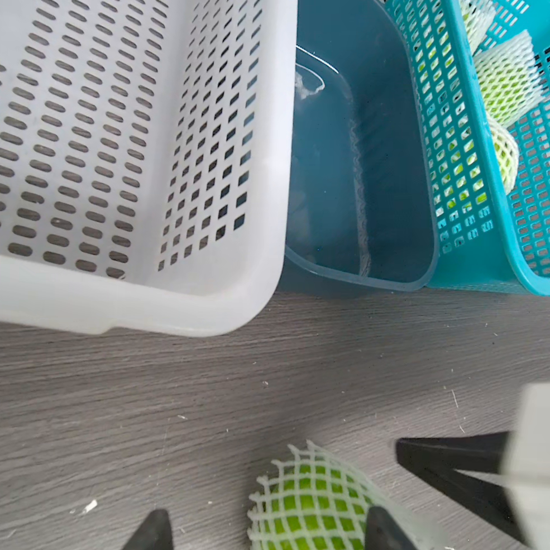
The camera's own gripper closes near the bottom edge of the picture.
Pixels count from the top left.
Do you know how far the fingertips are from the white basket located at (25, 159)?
21.6cm
